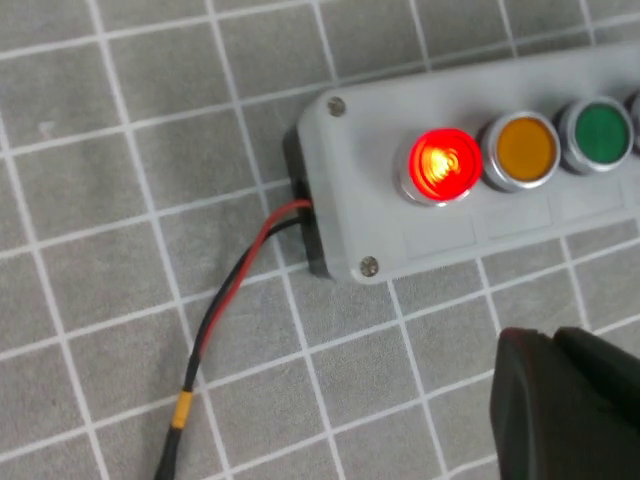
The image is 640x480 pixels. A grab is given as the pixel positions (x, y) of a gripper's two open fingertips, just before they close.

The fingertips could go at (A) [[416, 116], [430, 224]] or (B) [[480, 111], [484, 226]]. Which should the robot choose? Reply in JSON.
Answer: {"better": "A", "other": "slips"}

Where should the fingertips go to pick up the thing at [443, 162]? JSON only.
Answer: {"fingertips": [[400, 109], [468, 228]]}

